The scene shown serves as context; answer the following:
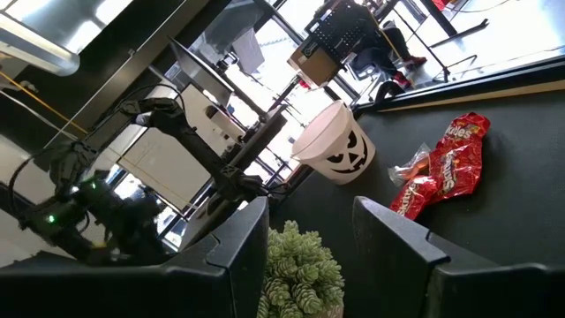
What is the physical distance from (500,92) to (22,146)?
14.205ft

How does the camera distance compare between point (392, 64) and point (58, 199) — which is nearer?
point (58, 199)

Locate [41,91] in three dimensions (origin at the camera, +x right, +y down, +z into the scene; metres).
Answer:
(-2.761, -0.766, 3.192)

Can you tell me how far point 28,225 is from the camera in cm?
46.5

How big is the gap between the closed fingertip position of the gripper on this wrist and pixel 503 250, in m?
0.229

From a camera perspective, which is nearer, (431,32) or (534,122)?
(534,122)

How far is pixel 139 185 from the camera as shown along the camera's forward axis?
3.306 metres

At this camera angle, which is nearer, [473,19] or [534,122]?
[534,122]

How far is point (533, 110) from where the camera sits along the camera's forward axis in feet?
1.070

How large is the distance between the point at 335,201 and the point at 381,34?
232.0 centimetres

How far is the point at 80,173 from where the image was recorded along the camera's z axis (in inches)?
21.37

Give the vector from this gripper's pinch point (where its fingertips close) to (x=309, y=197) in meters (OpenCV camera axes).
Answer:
(0.041, 0.070, 0.560)

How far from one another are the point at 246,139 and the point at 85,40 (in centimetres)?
293.5

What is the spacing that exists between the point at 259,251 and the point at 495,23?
325.4cm

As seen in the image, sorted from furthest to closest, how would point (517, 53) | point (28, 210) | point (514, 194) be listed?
point (517, 53)
point (28, 210)
point (514, 194)

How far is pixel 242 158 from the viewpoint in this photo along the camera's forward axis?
1206 millimetres

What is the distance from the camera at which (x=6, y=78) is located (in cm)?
298.8

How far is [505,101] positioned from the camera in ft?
1.226

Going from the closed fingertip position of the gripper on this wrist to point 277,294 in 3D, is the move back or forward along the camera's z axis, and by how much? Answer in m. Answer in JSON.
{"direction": "forward", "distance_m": 0.178}

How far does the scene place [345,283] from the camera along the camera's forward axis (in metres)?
0.366

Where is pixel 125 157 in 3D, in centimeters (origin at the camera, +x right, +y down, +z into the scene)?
(-175.1, -2.0, 309.1)

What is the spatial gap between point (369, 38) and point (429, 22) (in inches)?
54.12

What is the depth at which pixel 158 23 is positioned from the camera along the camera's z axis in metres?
3.348

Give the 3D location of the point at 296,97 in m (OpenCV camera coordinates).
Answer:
(0.103, -0.712, 3.304)

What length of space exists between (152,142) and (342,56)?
215.2 centimetres

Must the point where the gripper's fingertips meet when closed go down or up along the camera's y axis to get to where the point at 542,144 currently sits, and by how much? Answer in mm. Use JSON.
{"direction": "up", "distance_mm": 34}

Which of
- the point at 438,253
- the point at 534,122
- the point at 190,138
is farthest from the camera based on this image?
the point at 190,138
